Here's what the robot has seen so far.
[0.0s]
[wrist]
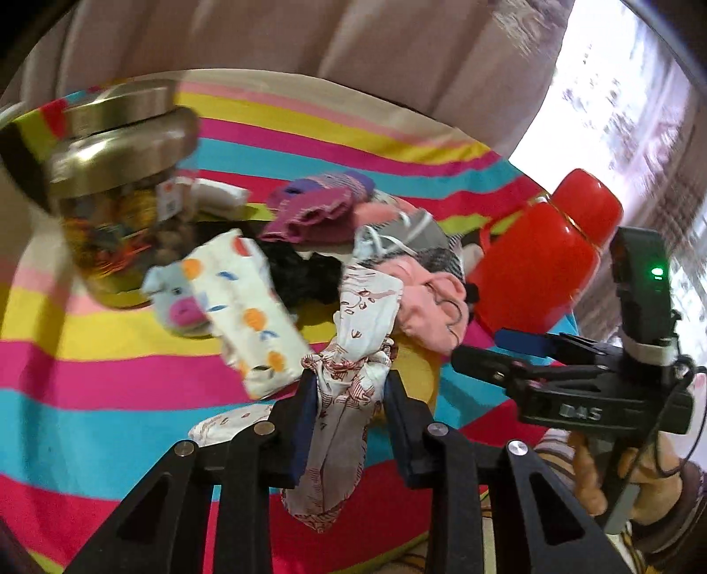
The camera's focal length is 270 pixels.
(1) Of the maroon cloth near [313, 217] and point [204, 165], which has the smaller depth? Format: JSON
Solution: {"result": "maroon cloth near [313, 217]"}
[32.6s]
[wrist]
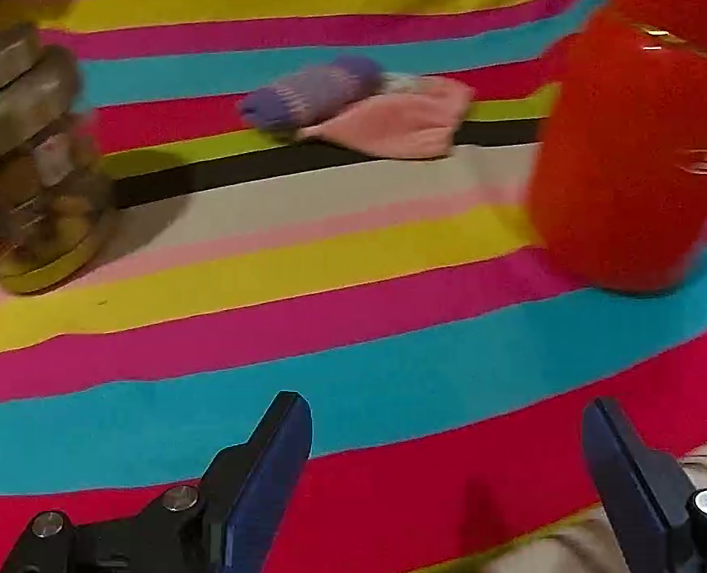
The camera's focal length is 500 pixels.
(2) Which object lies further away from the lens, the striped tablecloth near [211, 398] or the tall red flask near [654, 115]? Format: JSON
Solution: {"result": "striped tablecloth"}
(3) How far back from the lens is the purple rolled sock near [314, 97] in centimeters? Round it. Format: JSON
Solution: {"result_cm": 40}
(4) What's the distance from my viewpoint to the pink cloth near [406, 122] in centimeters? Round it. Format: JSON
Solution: {"result_cm": 41}
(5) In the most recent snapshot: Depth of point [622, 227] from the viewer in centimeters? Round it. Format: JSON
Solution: {"result_cm": 25}
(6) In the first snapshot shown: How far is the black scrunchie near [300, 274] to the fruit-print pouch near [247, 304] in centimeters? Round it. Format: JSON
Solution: {"result_cm": 5}
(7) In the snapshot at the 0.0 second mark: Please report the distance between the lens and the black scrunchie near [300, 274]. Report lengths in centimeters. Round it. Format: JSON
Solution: {"result_cm": 21}
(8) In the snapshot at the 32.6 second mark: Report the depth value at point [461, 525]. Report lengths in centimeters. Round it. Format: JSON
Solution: {"result_cm": 21}
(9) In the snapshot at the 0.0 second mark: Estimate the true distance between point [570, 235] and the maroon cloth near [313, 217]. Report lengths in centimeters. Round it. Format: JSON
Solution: {"result_cm": 27}
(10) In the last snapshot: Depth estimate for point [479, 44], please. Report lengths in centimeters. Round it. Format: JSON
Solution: {"result_cm": 53}
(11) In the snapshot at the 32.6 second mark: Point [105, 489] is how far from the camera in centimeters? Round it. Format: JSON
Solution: {"result_cm": 23}
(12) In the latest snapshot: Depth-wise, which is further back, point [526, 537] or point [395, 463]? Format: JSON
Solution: {"result": "point [395, 463]"}
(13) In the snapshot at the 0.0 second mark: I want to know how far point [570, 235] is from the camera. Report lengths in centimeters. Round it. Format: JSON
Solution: {"result_cm": 20}
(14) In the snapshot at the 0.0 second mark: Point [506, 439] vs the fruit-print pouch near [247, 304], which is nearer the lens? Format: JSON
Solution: {"result": "fruit-print pouch near [247, 304]"}
